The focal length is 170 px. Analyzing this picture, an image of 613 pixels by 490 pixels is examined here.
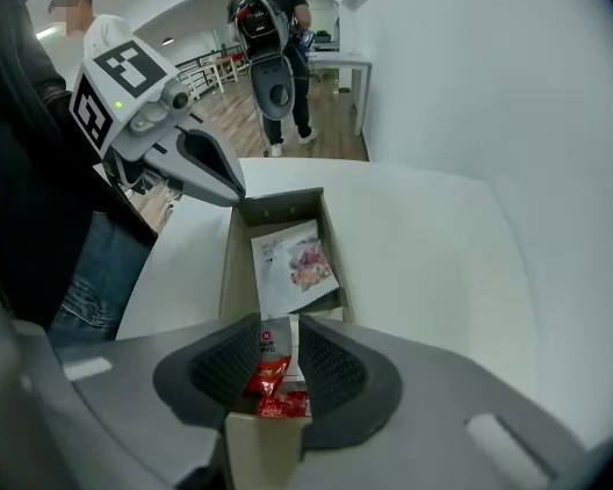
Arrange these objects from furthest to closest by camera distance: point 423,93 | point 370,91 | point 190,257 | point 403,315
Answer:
1. point 370,91
2. point 423,93
3. point 190,257
4. point 403,315

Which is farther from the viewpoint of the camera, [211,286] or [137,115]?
[211,286]

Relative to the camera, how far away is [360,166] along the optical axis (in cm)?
29.3

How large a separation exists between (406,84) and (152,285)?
1107mm

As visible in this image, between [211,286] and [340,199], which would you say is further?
[340,199]

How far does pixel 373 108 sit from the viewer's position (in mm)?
1164

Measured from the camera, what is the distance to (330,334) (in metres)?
0.09

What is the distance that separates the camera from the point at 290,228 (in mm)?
214

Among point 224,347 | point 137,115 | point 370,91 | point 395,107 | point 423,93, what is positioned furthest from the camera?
point 370,91

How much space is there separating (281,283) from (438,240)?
0.712 feet

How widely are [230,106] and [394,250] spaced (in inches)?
146.46

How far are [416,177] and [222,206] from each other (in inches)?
12.51

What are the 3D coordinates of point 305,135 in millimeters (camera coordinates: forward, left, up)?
(1583, -16, 1105)

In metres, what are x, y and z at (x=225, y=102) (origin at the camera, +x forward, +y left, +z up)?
(2.609, 1.542, 2.828)

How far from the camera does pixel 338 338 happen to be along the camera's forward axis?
80 millimetres

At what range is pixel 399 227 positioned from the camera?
232 mm

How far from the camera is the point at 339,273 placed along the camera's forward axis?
156 millimetres

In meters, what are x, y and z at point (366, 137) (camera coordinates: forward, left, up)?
(1.441, -0.580, 0.981)

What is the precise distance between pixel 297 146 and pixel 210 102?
3.06 m

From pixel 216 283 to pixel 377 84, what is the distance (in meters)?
1.59

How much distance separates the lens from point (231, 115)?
2.24 metres

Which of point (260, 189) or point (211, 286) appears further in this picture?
point (260, 189)

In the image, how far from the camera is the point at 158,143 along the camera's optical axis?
110 mm
